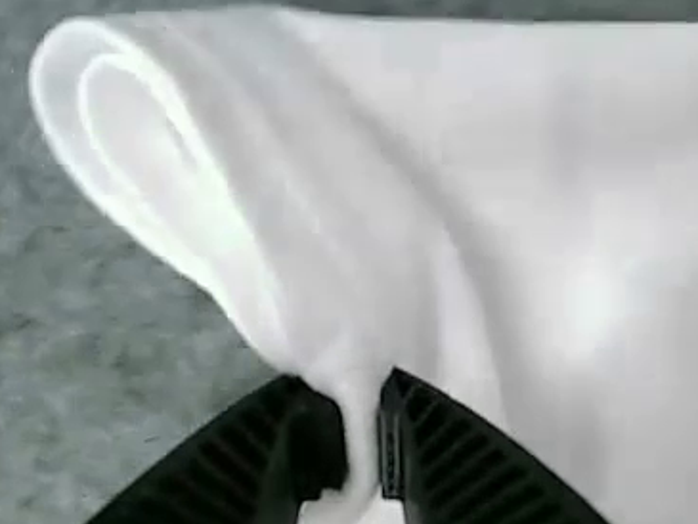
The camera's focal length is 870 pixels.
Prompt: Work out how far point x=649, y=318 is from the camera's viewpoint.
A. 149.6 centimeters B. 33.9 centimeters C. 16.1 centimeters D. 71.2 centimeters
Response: C

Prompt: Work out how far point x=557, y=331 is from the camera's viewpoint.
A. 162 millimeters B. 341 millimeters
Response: A

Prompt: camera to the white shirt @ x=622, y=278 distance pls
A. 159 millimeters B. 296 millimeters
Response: A

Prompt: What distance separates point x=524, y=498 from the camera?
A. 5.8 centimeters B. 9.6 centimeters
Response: B

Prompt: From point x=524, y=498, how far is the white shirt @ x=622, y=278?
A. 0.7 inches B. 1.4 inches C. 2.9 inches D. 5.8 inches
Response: C

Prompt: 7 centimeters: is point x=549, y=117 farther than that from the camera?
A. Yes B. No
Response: A

